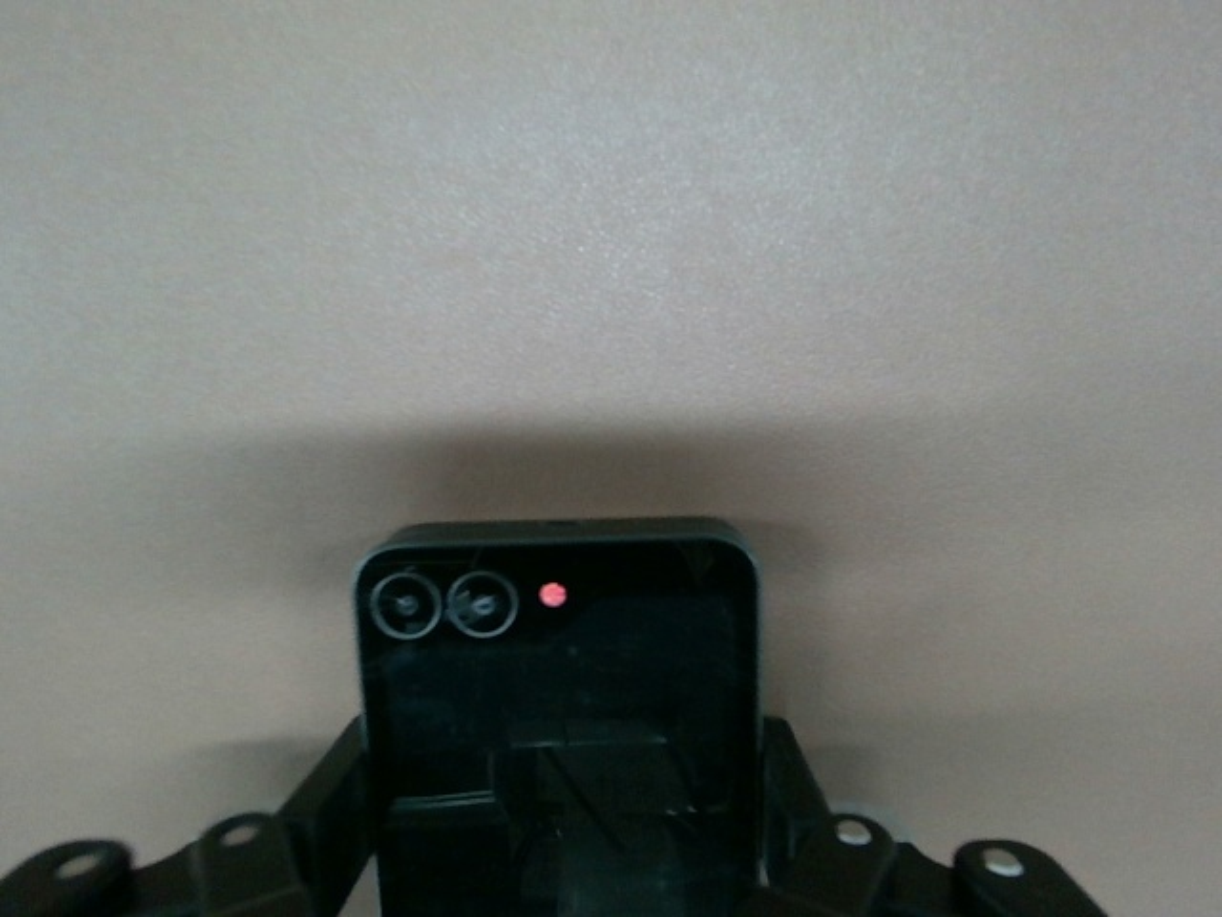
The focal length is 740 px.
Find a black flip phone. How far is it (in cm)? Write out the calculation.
Position in the image: (562, 669)
Endpoints: (365, 718), (758, 718)
Apparent size = 758 - 365 = 393 px
Actual size ≈ 7.0 cm
Distance from the camera = focal length · actual size / apparent size = 740 · 7.0 / 393 = 13.2 cm
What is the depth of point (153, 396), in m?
0.133
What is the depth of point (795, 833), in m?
0.115
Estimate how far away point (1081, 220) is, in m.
0.131
